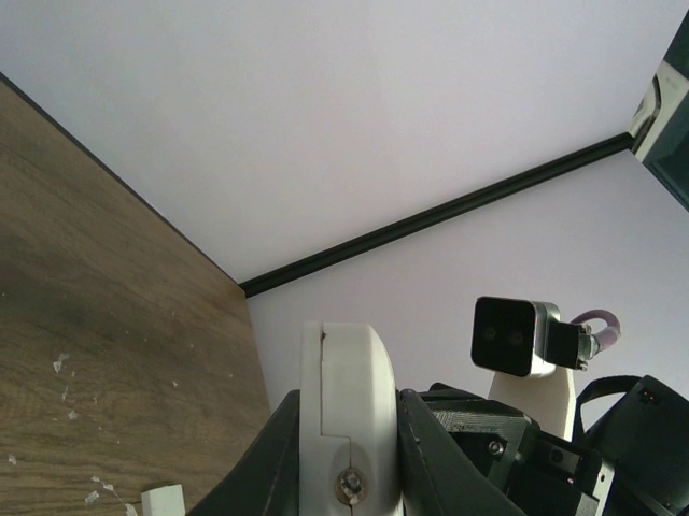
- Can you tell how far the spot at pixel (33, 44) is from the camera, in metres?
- Depth: 0.44m.
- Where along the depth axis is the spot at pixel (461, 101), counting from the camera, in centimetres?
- Its depth is about 71cm.
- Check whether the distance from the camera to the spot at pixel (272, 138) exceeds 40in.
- No.
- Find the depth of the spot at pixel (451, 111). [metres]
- I'd say 0.72m.
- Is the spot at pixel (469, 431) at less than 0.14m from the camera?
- No.
